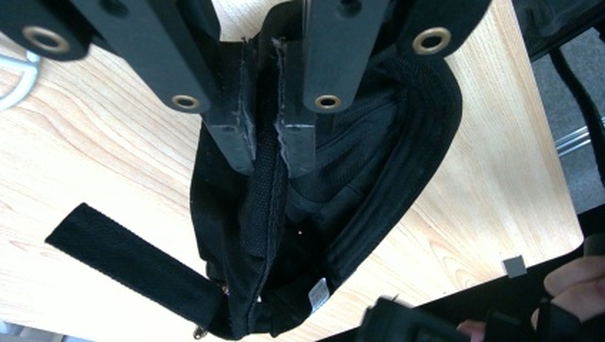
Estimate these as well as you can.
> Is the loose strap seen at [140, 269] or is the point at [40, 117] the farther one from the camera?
point at [40, 117]
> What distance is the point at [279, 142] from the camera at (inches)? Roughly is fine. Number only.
4
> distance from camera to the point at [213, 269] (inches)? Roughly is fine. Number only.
6
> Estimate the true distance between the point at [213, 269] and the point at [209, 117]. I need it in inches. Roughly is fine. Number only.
4
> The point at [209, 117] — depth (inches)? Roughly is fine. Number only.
3
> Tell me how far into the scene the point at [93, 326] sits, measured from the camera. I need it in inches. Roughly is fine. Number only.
16
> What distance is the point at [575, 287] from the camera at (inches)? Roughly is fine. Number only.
7
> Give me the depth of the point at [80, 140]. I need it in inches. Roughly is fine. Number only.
8
